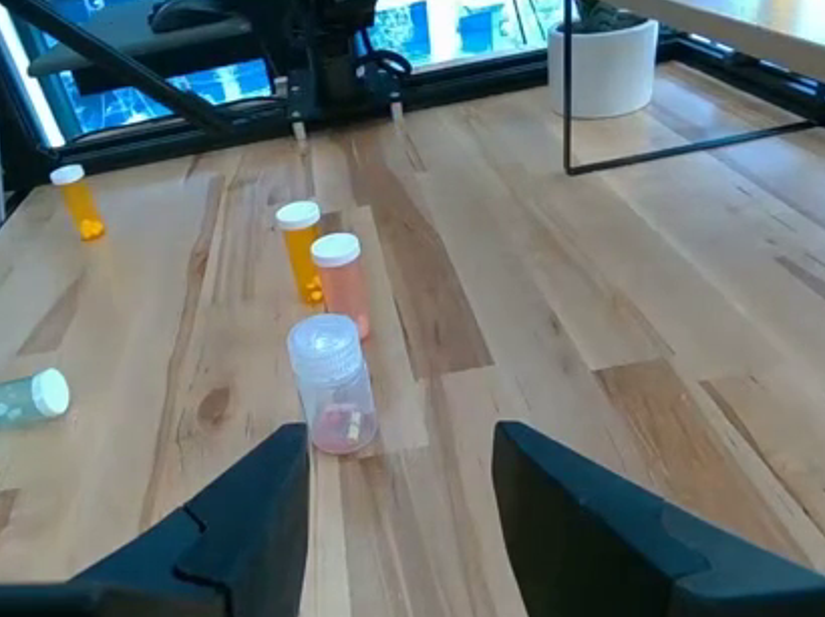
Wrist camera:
Q1. What's the along-axis gap between the gripper tips and the pink medicine bottle at (335,252)? Report lengths in inches.
A1. roughly 9.6 in

Q2. Which way, and how far, should the hand shift sideways to be centered on the pink medicine bottle at (335,252)? Report lengths in inches.
A2. 0.8 in left

